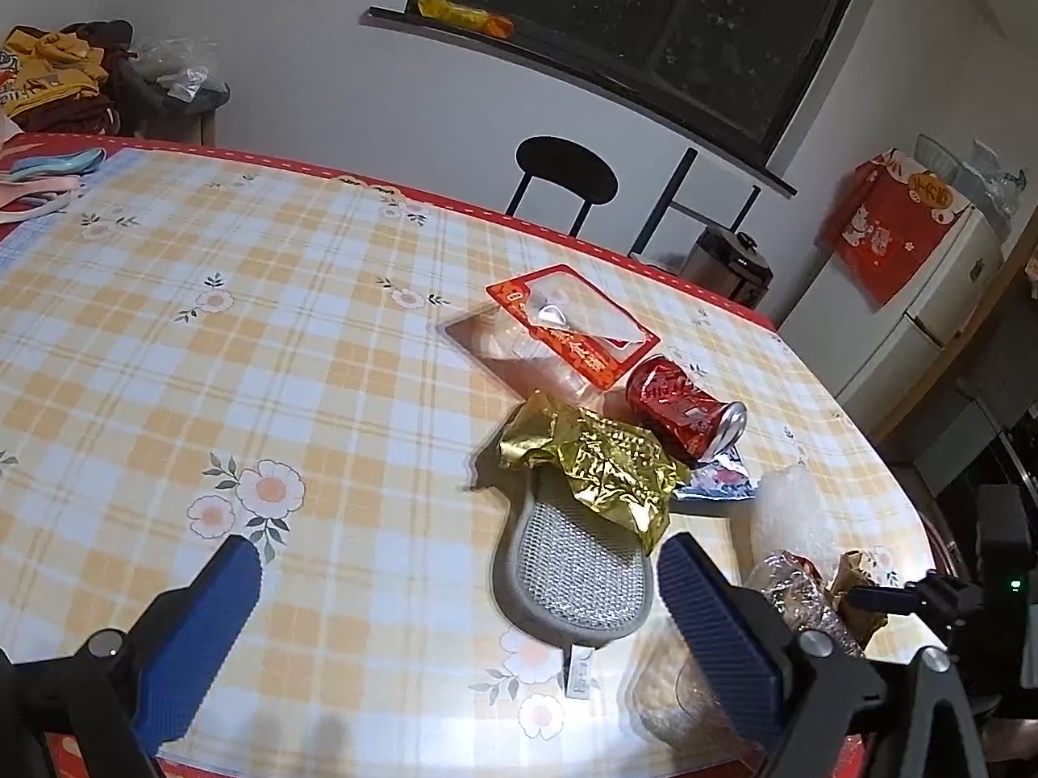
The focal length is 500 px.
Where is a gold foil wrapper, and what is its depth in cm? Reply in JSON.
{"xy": [589, 467], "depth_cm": 30.3}
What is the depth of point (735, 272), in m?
1.273
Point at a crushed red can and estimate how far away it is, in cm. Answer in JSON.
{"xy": [683, 405], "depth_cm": 38.8}
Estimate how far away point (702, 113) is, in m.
1.367
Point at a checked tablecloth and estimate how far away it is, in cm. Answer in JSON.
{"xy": [137, 336], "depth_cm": 30.5}
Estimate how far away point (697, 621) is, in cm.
9.0
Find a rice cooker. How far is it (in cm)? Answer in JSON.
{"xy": [727, 260], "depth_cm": 127.7}
